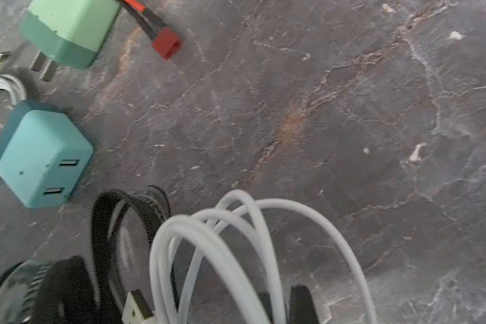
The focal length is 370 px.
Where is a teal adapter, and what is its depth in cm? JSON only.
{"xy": [43, 152], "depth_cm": 19.8}
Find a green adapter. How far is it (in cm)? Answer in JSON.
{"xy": [72, 12], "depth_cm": 20.5}
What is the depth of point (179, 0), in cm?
21.0
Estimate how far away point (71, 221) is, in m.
0.218
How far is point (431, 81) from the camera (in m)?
0.152
